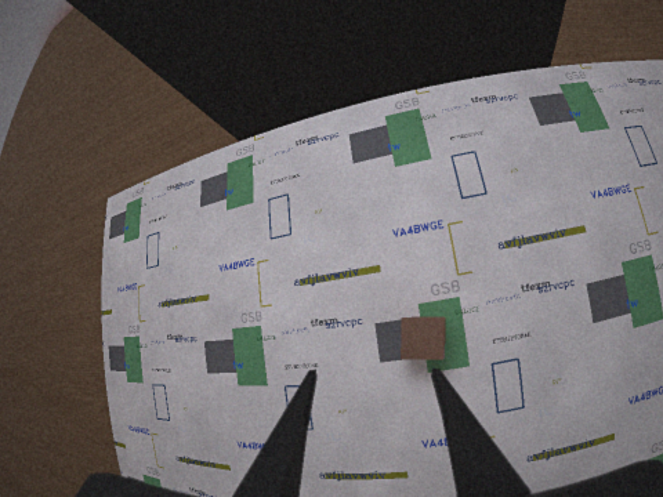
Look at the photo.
Prompt: Compute the x-y correction (gripper frame, no approach) needed to point the gripper at pixel (332, 459). Roughly is fine.
Response: Move the gripper 30 mm to the left and 154 mm down.

Prompt: In order to align with the cube, should the arm translate left or right?
Response: Right, that's it.

Prompt: How far should the end effector advance along its axis to be level with the cube? Roughly is fine.
Response: 86 mm in the pointing direction.

Prompt: How far must the jaws travel forward to reach the level of pixel (332, 459)? Roughly is fine.
Response: Estimated 77 mm.

Prompt: How far left or right should I steer the arm to line up with pixel (258, 348)? Roughly is fine.
Response: My estimate is 97 mm to the left.

Prompt: What distance along the pointing axis separates the jaws from pixel (258, 348)? Roughly is fine.
Response: About 139 mm, forward only.

